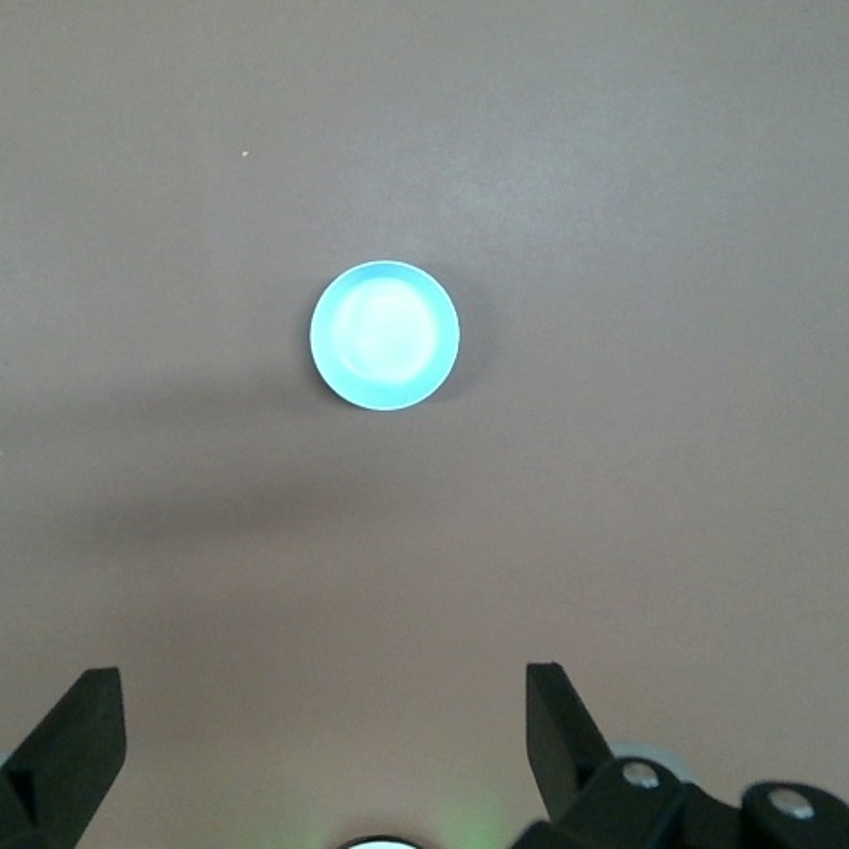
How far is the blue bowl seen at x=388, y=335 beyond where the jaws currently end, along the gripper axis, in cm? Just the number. 43.7
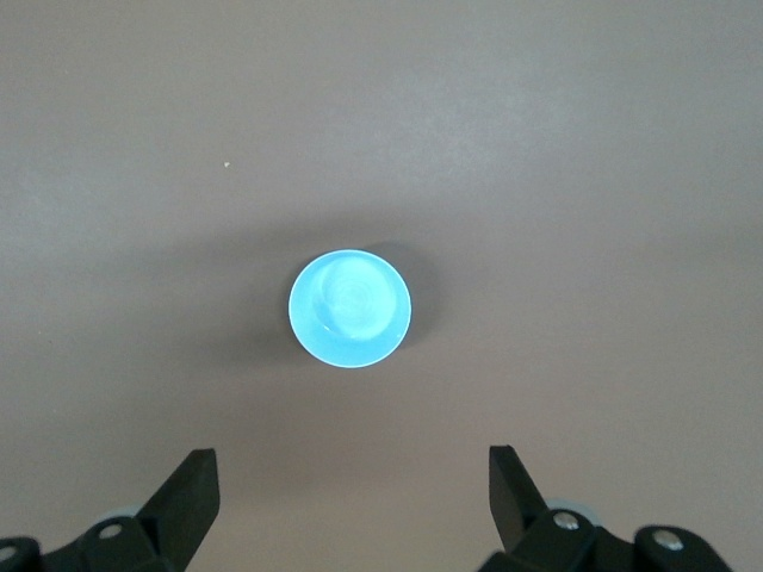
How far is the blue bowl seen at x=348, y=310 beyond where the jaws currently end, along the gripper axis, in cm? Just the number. 33.6
